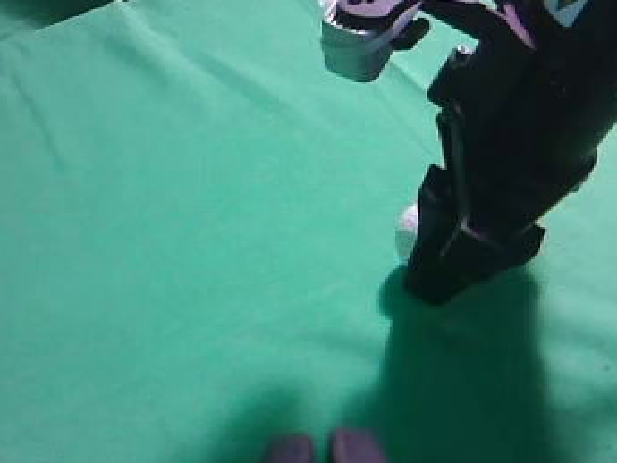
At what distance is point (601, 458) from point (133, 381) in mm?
196

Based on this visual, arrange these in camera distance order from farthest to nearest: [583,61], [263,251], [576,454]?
1. [263,251]
2. [576,454]
3. [583,61]

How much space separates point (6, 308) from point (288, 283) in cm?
13.5

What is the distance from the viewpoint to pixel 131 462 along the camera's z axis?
0.353m

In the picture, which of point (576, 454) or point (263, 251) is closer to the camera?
point (576, 454)

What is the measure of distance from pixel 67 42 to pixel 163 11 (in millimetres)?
67

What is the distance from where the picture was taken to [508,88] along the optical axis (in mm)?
303

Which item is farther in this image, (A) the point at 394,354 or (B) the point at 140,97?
(B) the point at 140,97

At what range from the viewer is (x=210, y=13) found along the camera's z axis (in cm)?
59.0

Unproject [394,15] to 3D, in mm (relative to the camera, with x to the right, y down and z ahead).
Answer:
(29, -72, 296)

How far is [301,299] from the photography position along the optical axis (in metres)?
0.409

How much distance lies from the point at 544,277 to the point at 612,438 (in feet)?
0.289

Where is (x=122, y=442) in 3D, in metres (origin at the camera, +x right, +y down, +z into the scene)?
(-0.077, 0.087, 0.359)

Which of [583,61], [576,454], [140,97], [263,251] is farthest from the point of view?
[140,97]

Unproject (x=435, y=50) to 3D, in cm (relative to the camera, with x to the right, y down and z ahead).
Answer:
(7.8, -11.0, 54.4)

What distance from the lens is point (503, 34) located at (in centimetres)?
29.2

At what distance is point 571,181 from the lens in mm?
323

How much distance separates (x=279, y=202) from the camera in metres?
0.458

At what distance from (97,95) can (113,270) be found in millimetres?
149

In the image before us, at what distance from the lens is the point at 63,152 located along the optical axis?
0.502 m

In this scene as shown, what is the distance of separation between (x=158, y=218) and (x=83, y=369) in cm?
9.8

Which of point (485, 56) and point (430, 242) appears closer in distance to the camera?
point (485, 56)

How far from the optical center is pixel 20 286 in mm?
429
